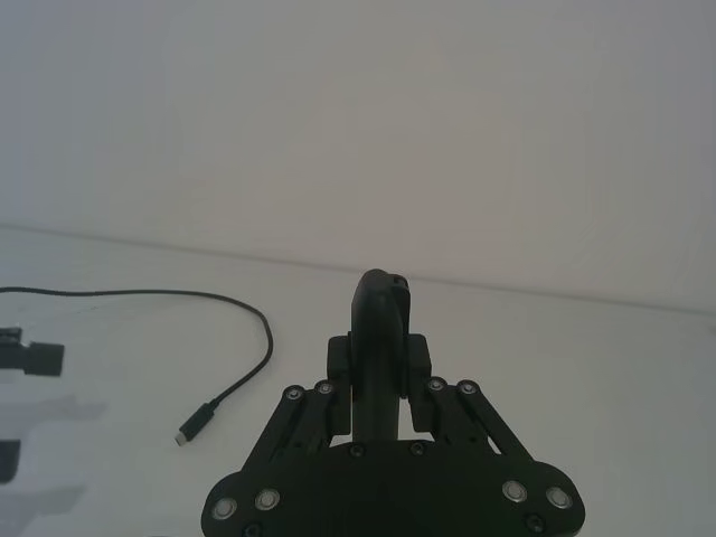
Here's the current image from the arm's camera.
Tell me how far it is between the surface at (441, 338) and the surface at (407, 151). -> Roughly 222 mm
If you measured straight from the surface at (697, 327) to the surface at (216, 56) with a ruler, what would you get? -> Roughly 602 mm
At what distance from the camera does the surface at (312, 376) appear? -> Roughly 351 mm
Distance of the surface at (697, 327) from the lens? -> Roughly 450 mm
How far from the camera would you say the surface at (382, 291) is? -> Roughly 153 mm
Using depth, how far is the surface at (312, 376) from the surface at (469, 99)? -> Roughly 333 mm
Tell me the distance between the camera and the surface at (407, 151). -> Roughly 511 mm
What's the depth to the surface at (441, 338)? -> Roughly 426 mm
